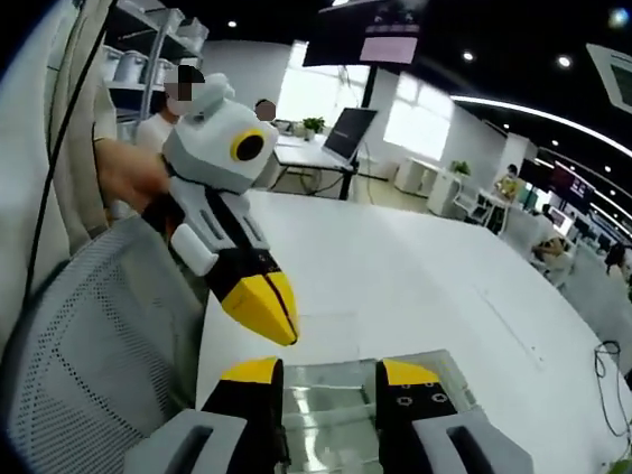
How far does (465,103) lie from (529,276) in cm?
549.1

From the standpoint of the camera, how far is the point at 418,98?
415.9cm

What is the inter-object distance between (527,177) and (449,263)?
3.420 metres

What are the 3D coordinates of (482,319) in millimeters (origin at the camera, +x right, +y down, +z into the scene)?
(337, 163, 372)

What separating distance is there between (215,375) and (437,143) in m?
5.711

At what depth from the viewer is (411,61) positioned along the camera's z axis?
554mm

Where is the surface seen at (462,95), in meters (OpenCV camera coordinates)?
(3.201, -3.293, 3.898)

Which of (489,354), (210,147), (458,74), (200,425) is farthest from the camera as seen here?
(458,74)

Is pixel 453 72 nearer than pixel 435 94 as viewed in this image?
Yes

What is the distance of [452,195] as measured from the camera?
10.721 feet

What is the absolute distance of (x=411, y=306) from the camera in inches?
15.12

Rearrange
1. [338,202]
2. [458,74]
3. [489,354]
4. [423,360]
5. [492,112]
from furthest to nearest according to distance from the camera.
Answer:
[492,112] → [458,74] → [338,202] → [489,354] → [423,360]

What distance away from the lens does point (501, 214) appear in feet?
8.946

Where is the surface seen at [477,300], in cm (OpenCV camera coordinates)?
(36.4, 13.8, 42.9)

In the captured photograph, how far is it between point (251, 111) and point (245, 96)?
4.727 metres

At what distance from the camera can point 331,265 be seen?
456 mm

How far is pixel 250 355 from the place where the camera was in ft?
0.819

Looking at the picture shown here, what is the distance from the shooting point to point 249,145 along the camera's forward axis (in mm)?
157

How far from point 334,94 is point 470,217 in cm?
333.2

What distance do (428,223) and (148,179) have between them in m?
0.872

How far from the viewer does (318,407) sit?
205mm

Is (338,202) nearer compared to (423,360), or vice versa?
(423,360)

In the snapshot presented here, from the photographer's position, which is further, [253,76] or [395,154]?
[395,154]
